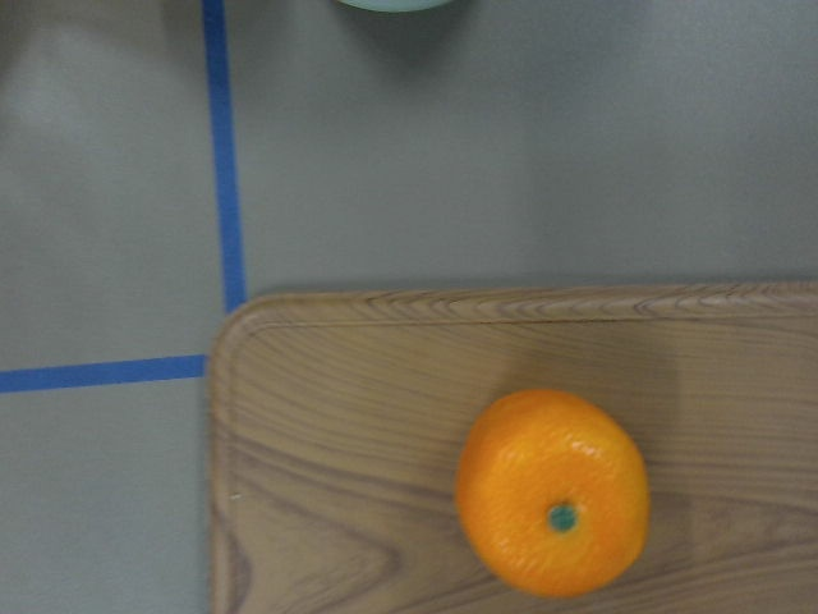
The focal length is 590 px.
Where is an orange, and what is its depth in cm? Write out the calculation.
Pixel: (552, 495)
Endpoints: (456, 493), (648, 493)
Apparent size = 648 − 456 = 192 px
Physical size ≈ 6.8 cm
Depth = focal length × physical size / apparent size = 590 × 6.8 / 192 = 20.9 cm
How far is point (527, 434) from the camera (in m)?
0.211
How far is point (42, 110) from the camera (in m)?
0.271
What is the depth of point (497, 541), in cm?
20.8
